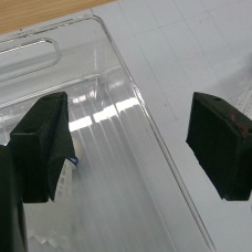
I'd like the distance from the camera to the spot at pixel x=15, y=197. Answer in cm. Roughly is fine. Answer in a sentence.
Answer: It's roughly 6 cm from the lens.
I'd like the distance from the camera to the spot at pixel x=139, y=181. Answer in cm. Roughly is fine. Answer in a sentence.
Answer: It's roughly 21 cm from the lens.
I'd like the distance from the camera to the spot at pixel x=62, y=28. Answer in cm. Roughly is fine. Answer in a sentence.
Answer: It's roughly 16 cm from the lens.
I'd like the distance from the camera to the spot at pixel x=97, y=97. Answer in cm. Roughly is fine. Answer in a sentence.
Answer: It's roughly 23 cm from the lens.
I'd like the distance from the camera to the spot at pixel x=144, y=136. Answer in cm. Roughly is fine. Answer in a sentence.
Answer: It's roughly 22 cm from the lens.
